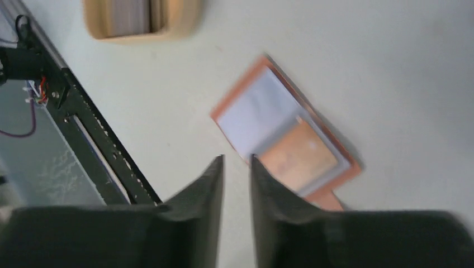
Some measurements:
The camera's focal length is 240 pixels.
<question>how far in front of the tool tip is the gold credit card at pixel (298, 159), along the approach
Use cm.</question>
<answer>approximately 5.8 cm</answer>
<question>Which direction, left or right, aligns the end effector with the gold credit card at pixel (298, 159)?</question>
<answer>right</answer>
